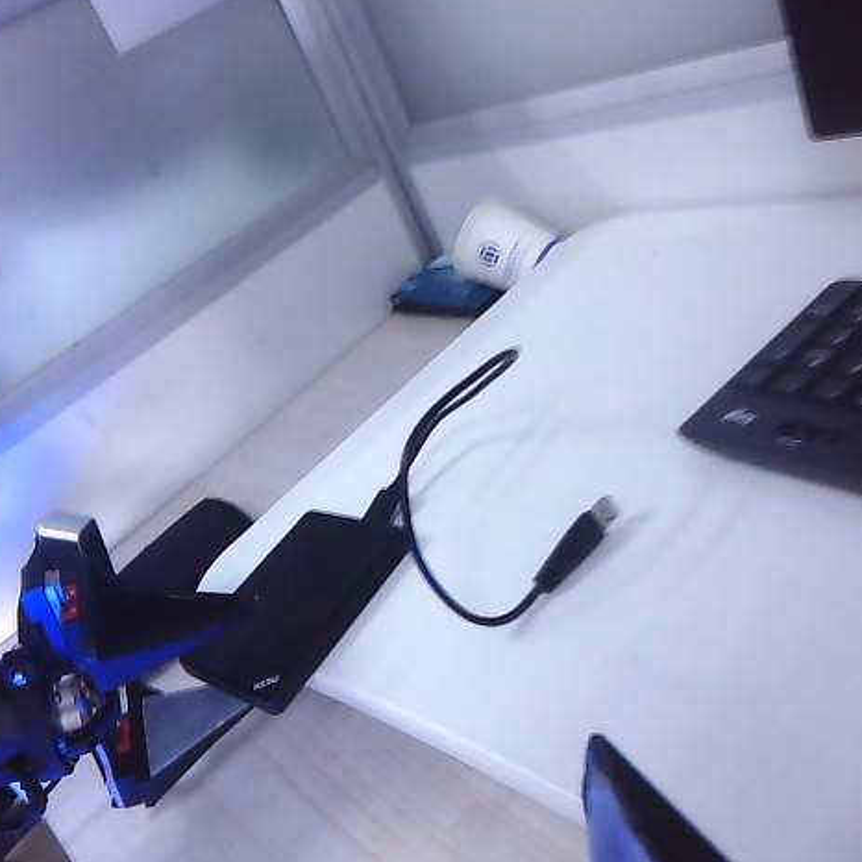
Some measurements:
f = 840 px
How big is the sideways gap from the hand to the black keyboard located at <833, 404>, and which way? Right: 21.7 centimeters.
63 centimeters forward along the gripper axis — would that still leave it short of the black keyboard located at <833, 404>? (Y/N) N.
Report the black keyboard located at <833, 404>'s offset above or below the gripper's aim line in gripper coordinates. Down: 10.9 centimeters.
